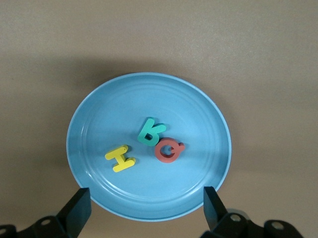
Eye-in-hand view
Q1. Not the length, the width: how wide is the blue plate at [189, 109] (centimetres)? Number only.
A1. 19.3

